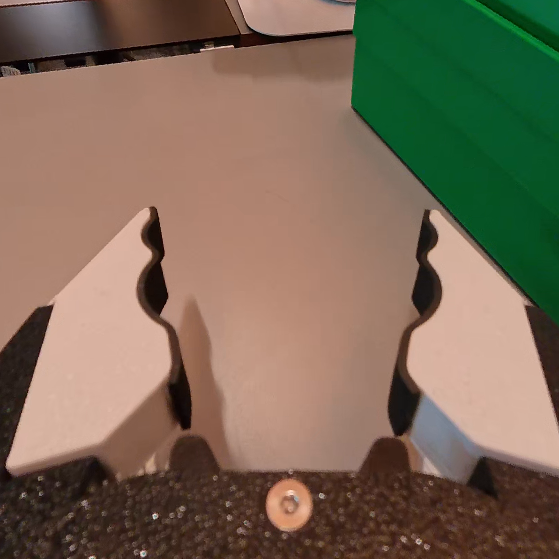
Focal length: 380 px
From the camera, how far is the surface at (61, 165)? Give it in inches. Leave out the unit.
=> 9.1
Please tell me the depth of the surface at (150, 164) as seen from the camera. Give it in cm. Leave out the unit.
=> 23.3
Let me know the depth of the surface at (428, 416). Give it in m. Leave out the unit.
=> 0.069
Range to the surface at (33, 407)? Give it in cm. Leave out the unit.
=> 7.0
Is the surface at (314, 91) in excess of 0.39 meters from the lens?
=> no
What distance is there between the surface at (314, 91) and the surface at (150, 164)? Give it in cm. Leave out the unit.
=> 13.5
